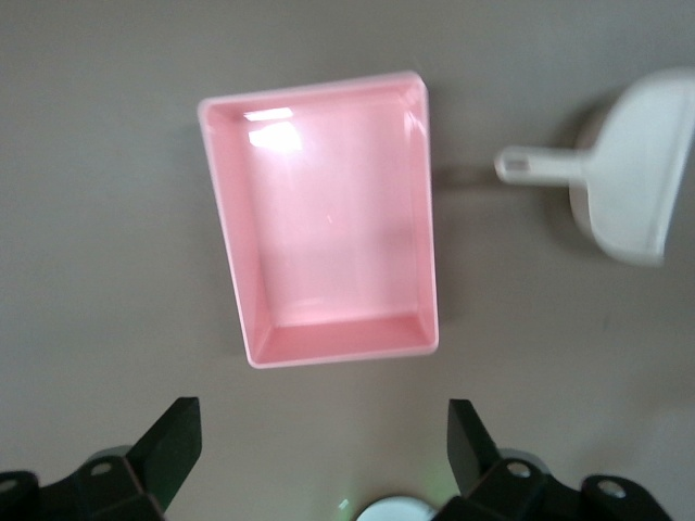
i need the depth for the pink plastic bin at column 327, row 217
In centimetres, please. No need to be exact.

Looks like 58 cm.

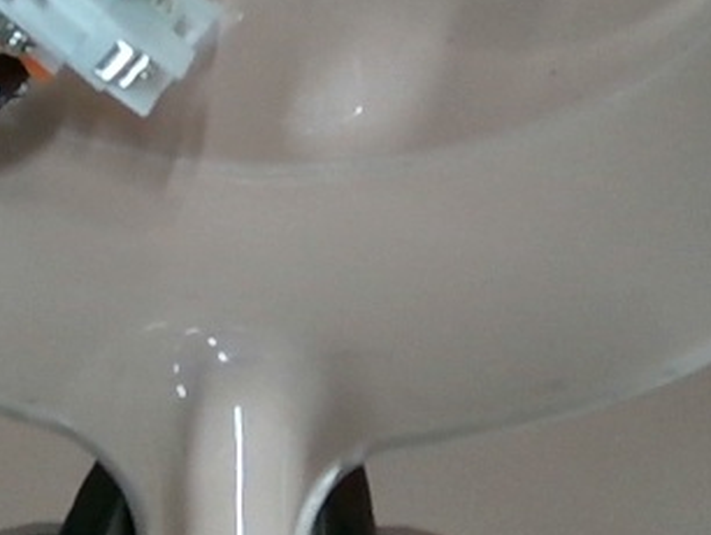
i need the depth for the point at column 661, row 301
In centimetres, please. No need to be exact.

Looks like 15 cm.

